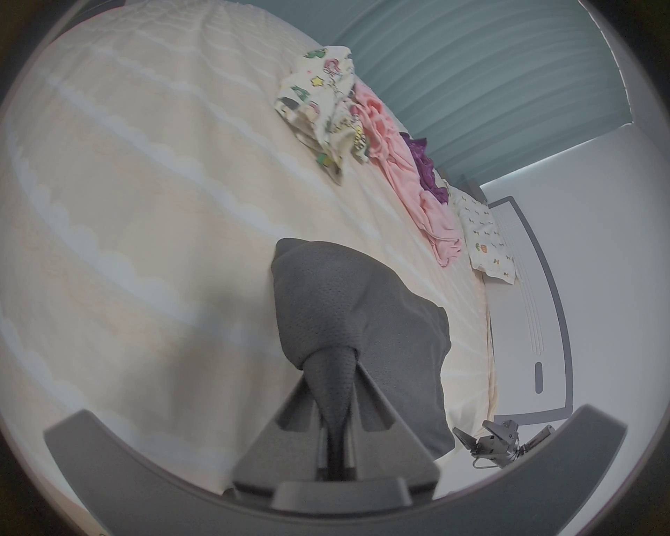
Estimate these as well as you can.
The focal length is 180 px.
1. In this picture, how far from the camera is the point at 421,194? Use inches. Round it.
~14 inches
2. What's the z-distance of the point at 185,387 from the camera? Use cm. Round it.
~7 centimetres
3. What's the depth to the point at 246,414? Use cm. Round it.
~8 centimetres
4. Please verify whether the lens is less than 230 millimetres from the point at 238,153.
yes
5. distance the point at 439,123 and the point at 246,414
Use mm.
~1714 millimetres
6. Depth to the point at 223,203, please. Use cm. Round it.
~11 centimetres
